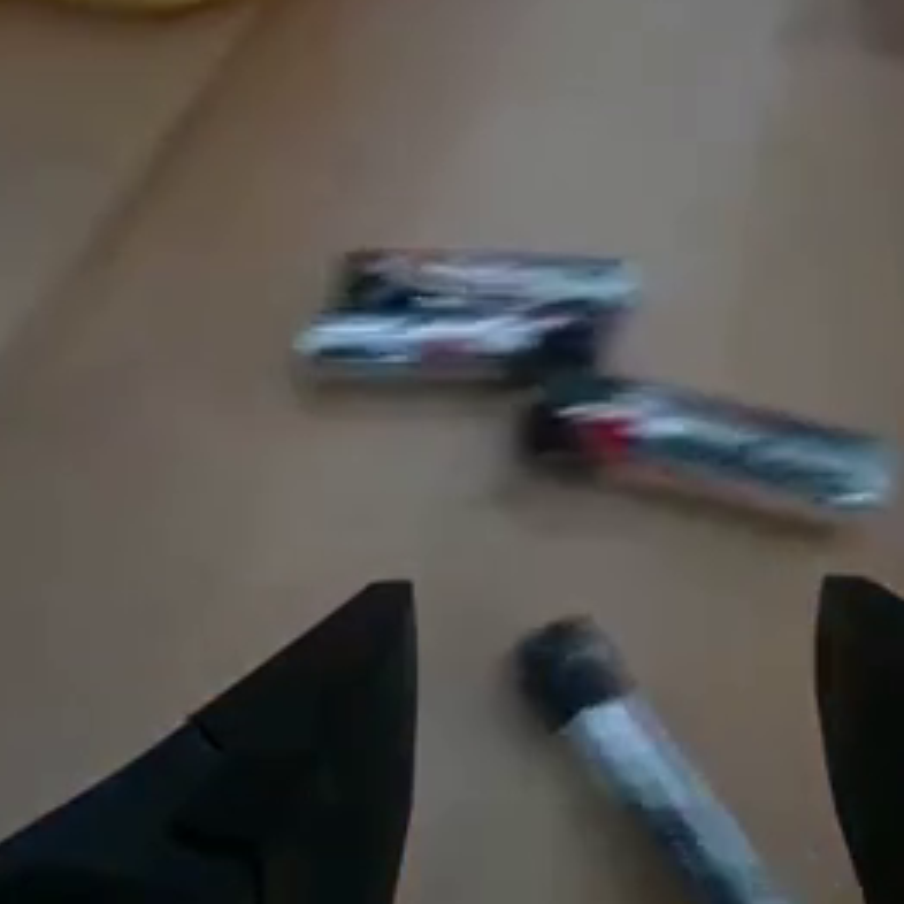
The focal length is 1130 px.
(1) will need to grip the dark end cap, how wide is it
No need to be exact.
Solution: 12mm
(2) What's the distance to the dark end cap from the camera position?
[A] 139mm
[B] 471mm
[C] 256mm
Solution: A
